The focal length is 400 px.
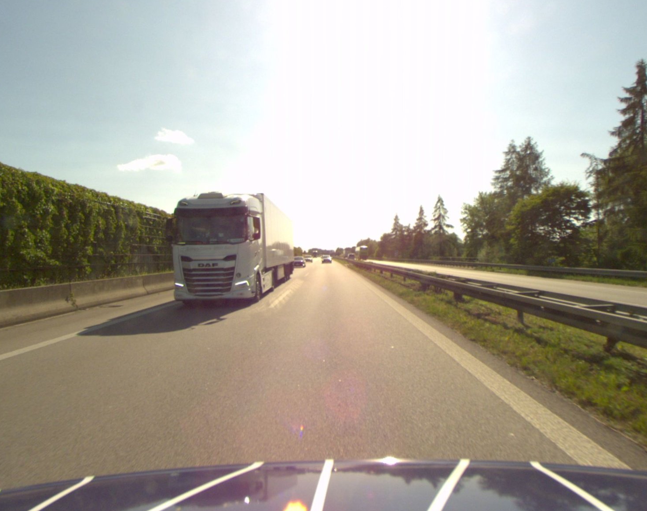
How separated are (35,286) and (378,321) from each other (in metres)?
11.9

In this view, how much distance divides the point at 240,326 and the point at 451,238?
66.2 meters

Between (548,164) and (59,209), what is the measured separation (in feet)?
133

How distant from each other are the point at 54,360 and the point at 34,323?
509 centimetres

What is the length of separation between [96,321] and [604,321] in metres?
14.0

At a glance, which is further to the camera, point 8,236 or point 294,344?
point 8,236

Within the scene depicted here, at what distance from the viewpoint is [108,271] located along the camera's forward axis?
1842 cm

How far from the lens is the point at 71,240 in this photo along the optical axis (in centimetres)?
1539

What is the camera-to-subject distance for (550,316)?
7.21 meters

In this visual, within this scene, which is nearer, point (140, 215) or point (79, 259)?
point (79, 259)

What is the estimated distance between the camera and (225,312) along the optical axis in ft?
39.9

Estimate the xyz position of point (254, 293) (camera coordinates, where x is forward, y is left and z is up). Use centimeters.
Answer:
(1309, 226, -124)

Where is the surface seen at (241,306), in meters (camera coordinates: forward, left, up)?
(13.43, 2.72, -1.73)

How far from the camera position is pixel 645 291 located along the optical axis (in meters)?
19.7

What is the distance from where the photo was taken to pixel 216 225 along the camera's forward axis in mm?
14702

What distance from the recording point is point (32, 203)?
1351 centimetres

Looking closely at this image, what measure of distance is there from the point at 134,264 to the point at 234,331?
13.8 meters

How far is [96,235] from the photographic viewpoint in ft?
56.6

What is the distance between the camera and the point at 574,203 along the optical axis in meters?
31.5

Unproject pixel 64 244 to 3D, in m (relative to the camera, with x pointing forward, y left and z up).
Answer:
(15.03, 9.59, 0.38)

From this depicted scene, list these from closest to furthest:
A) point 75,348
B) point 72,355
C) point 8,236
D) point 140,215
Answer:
point 72,355 < point 75,348 < point 8,236 < point 140,215

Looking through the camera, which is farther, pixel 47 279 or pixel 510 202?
pixel 510 202

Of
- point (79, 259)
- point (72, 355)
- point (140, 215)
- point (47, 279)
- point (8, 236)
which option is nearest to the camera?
point (72, 355)
